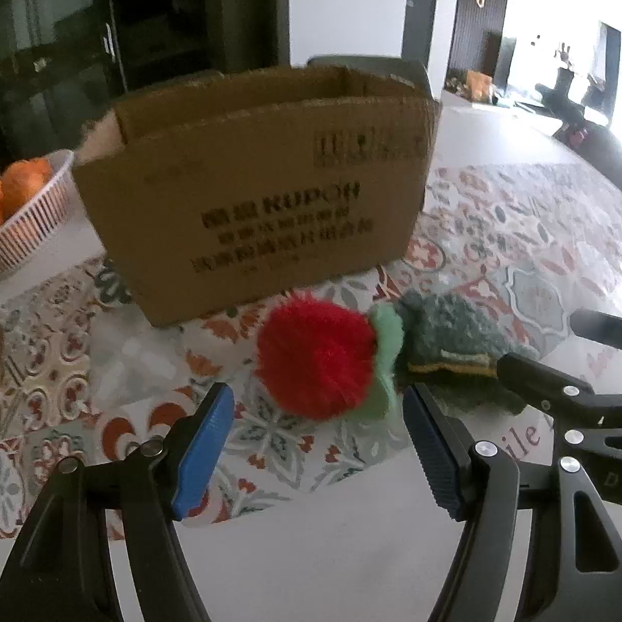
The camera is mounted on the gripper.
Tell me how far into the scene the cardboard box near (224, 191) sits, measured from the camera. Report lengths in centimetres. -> Close to 16.5 cm.
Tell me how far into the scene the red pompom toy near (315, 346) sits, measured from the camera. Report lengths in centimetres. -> Close to 16.1 cm.
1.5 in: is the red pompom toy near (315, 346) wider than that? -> Yes
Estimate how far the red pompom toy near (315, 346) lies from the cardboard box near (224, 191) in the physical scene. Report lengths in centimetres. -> About 10.2 cm apart.
